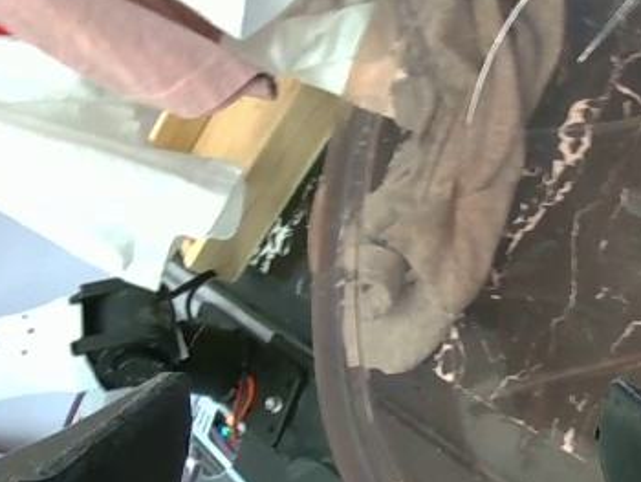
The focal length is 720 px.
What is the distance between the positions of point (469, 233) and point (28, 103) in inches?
12.44

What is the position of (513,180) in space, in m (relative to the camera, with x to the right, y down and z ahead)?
(0.128, -0.040, 0.468)

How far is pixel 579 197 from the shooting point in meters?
0.43

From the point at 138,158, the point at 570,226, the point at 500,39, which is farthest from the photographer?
the point at 138,158

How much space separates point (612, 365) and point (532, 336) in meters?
0.06

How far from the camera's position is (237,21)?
46.6cm

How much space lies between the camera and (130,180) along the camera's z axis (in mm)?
528

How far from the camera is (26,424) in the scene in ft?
2.93

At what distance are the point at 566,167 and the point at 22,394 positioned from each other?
442 millimetres

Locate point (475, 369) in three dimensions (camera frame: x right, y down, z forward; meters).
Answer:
(0.100, 0.083, 0.454)

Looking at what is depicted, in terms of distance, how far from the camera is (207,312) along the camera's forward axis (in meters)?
0.73

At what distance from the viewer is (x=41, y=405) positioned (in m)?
0.90

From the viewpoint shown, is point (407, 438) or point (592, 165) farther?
point (407, 438)

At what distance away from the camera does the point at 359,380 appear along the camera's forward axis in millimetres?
379

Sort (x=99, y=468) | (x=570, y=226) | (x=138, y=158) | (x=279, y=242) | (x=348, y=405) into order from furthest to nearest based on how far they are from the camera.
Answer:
1. (x=279, y=242)
2. (x=138, y=158)
3. (x=570, y=226)
4. (x=348, y=405)
5. (x=99, y=468)

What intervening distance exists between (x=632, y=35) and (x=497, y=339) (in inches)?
8.13

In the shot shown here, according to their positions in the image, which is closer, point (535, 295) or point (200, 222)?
point (535, 295)

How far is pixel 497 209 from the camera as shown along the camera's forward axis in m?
0.47

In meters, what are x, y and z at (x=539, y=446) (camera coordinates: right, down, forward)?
(0.128, 0.120, 0.401)

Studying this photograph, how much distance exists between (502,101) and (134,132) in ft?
0.92

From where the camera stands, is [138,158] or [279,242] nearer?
[138,158]

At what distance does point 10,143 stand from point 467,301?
319 mm

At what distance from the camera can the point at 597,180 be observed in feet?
1.39
